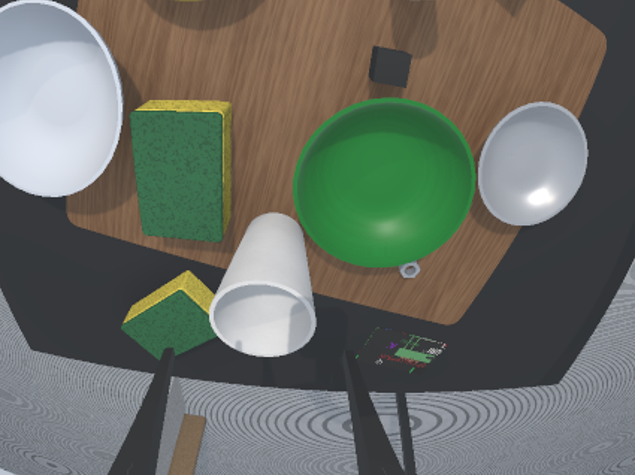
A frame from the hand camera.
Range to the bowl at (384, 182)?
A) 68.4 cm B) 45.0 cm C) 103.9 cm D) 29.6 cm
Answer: D
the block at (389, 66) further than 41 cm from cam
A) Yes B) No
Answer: B
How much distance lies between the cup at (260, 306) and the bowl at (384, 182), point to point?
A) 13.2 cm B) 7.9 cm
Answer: A
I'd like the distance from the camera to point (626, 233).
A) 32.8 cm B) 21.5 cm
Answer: A
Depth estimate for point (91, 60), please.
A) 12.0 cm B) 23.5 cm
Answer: B
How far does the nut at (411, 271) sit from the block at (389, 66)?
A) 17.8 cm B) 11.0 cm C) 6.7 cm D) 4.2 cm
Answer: A
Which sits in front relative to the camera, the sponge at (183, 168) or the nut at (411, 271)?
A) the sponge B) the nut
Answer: A
